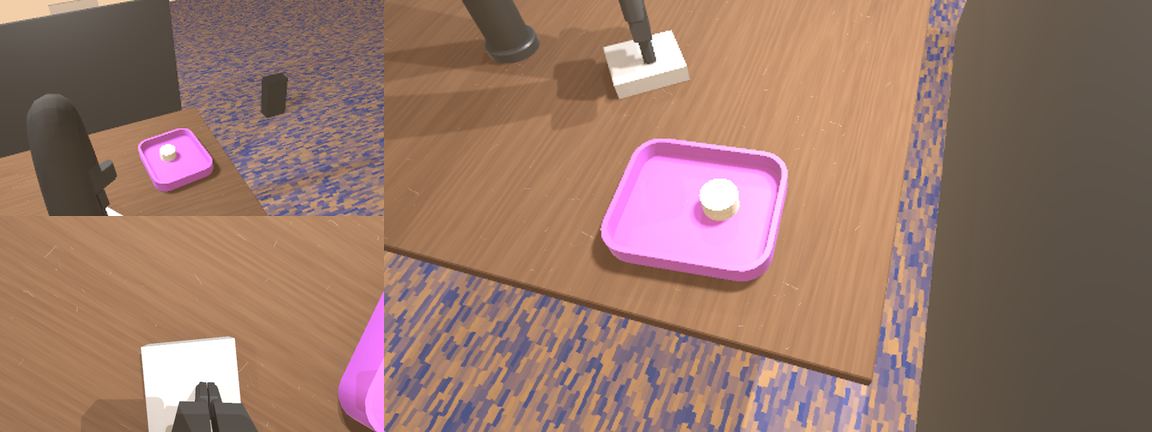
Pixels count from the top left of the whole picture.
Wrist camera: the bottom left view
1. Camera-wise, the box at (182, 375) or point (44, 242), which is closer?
That's the box at (182, 375).
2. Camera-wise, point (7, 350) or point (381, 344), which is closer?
That's point (381, 344).
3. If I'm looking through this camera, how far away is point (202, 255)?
The camera is 190 mm from point (202, 255).
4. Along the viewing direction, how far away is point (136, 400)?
189 mm or so.
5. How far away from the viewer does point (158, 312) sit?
190 mm or so.
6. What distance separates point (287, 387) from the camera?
Close to 188 mm.
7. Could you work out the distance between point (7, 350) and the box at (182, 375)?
About 222 mm apart.
